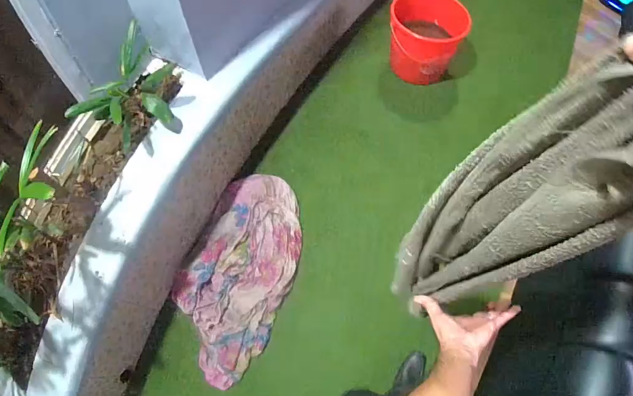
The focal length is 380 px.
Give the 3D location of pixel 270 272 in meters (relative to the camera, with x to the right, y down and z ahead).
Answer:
(-0.172, 0.264, 1.366)

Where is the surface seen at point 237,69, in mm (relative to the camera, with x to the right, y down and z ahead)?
(-276, -416, 1194)

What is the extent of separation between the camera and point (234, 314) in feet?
4.251

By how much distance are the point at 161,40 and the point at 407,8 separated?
0.973 meters

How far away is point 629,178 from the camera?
0.582 ft

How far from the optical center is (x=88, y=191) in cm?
104.4

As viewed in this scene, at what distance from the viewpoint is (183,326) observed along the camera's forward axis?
1.309m

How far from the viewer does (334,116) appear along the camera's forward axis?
64.71 inches

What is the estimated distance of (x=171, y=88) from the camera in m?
1.261

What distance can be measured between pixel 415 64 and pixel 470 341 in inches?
50.84

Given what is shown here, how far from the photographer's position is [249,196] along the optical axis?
1488mm

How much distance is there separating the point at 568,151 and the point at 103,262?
1104mm

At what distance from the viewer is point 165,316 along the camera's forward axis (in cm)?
134.2

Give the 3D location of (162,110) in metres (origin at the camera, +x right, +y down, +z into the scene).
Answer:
(-0.458, -0.247, 1.024)

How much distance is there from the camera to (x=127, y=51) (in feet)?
3.120
